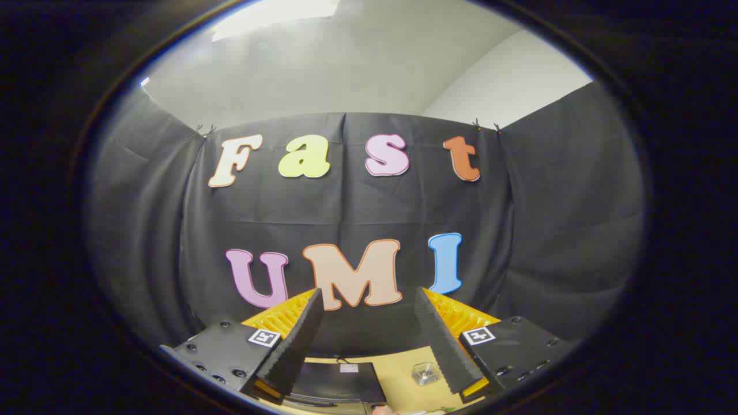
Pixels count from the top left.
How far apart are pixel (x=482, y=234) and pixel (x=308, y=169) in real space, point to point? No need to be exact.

About 852 mm.

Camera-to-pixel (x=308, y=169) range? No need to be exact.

About 734 mm.

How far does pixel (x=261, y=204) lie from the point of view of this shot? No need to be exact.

About 677 mm.

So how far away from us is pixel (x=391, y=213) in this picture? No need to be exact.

About 744 mm.

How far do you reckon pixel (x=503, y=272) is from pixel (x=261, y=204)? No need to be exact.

About 1226 mm.

